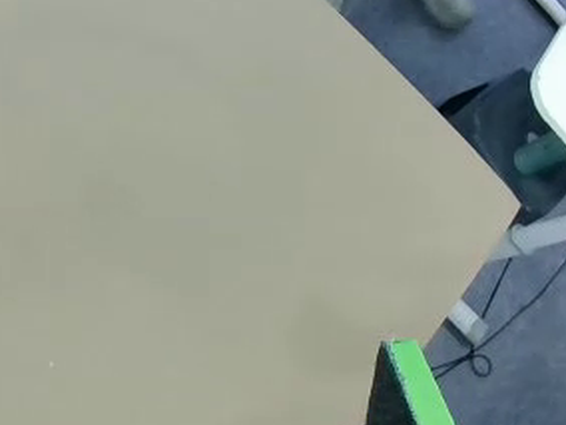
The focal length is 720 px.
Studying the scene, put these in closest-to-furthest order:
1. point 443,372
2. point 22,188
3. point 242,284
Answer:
point 22,188
point 242,284
point 443,372

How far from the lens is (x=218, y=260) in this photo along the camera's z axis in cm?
70.9

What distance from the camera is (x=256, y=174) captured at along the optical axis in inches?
29.08

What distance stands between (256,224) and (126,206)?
5.17 inches

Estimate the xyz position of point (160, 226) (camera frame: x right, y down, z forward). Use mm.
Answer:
(-118, 14, 696)

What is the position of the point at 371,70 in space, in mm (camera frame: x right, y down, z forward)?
(103, -158, 810)

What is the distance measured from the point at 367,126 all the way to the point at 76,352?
1.279 feet

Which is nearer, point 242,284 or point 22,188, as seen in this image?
point 22,188

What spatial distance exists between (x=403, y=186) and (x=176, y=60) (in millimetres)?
281

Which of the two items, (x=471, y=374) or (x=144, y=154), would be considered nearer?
(x=144, y=154)

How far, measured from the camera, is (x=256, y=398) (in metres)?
0.696

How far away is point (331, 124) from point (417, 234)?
15.2 centimetres

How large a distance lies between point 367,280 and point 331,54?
9.84 inches

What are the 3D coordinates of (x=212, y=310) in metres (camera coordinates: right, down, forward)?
(-0.067, 0.095, 0.698)

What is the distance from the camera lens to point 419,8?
1.945 m

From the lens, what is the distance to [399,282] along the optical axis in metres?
0.771

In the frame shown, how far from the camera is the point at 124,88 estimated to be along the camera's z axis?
0.709m

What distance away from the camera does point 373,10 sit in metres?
1.891

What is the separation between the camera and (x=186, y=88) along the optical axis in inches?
28.79

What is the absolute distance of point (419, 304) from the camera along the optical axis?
77.4 cm

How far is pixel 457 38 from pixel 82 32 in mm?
1473

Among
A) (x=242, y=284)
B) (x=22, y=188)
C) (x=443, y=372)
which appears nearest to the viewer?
(x=22, y=188)

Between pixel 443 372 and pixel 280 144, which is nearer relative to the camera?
pixel 280 144
